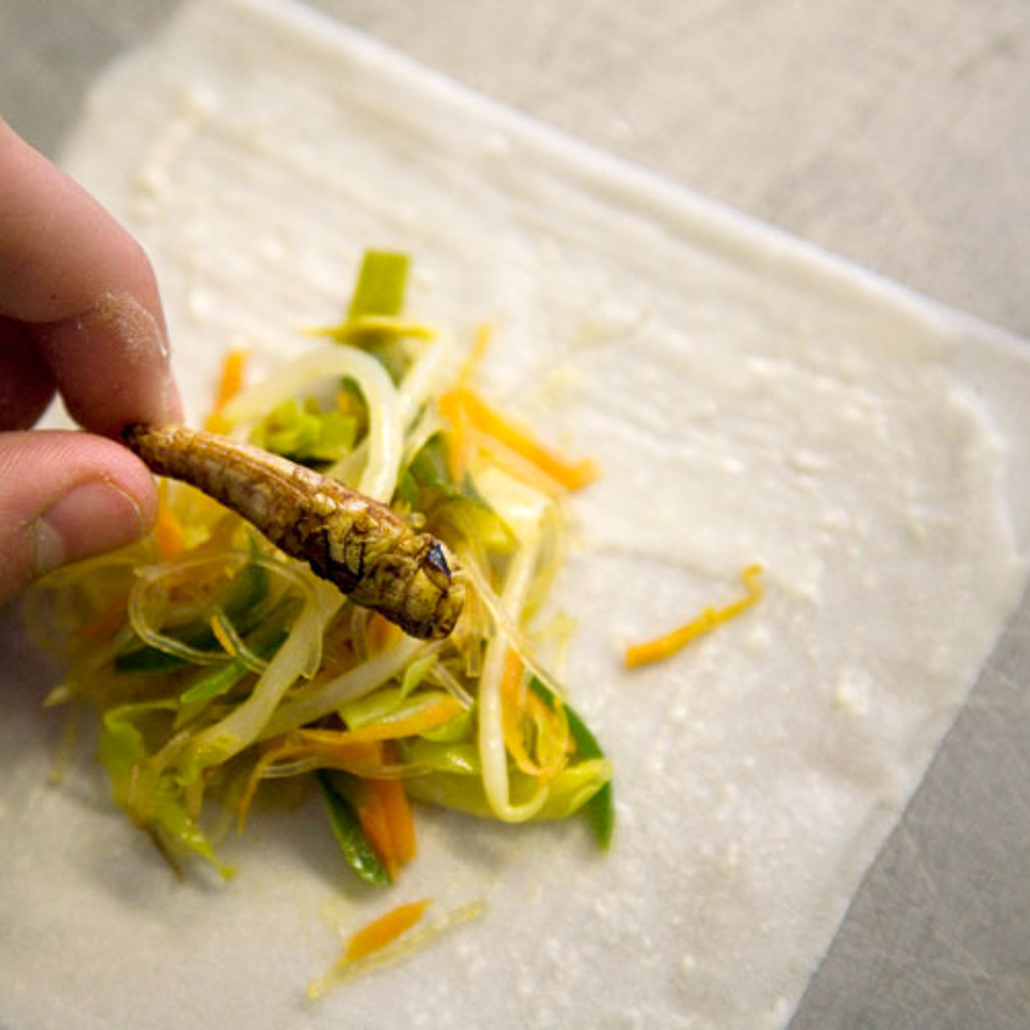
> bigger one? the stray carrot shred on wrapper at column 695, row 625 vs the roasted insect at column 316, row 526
the roasted insect
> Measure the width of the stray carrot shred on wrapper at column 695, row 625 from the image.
approximately 0.3 centimeters
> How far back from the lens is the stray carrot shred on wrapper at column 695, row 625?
approximately 29.1 centimeters
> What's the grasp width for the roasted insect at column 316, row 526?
approximately 1.1 centimeters
